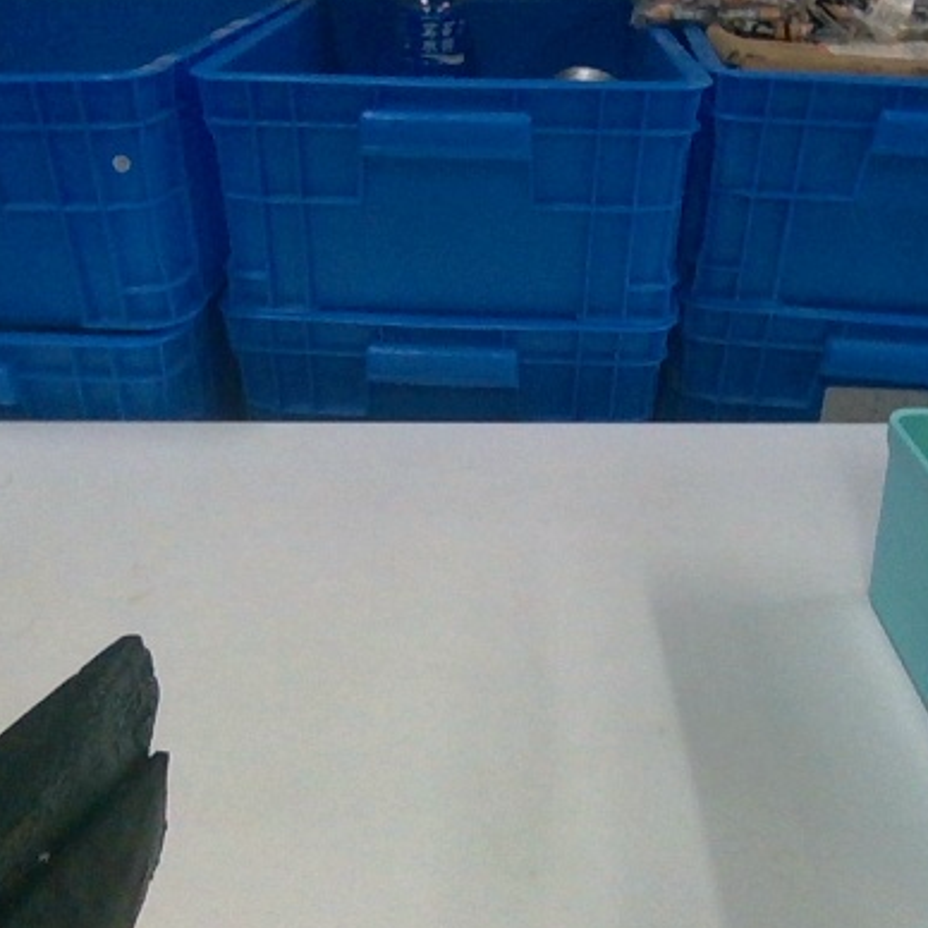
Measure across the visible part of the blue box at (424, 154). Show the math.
True span ≈ 29.1 cm
Endpoints: (218, 153), (684, 157)
Apparent span = √((684 - 218)² + (157 - 153)²) = 466 px
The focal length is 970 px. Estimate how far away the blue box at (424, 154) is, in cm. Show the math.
Distance from the camera = focal length · true span / apparent span = 970 · 29.1 / 466 = 60.6 cm
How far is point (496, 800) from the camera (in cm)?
38.1
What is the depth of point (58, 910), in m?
0.079
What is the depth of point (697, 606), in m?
0.482
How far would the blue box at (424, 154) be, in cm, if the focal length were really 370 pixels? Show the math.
Distance from the camera = focal length · true span / apparent span = 370 · 29.1 / 466 = 23.1 cm
